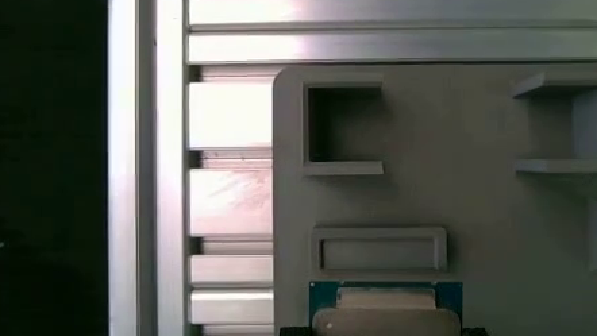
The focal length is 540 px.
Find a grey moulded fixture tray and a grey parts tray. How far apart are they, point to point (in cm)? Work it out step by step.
Grey moulded fixture tray: pixel (578, 107), depth ≈ 23.3 cm
Grey parts tray: pixel (450, 131), depth ≈ 24.1 cm
Offset across the image ≈ 5.6 cm
Depth offset = 24.1 - 23.3 = 0.8 cm
Total distance = √(offset across the image² + depth offset²) = √(5.6² + 0.8²) = 5.7 cm
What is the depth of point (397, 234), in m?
0.229
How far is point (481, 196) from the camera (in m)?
0.240
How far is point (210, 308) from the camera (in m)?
0.246
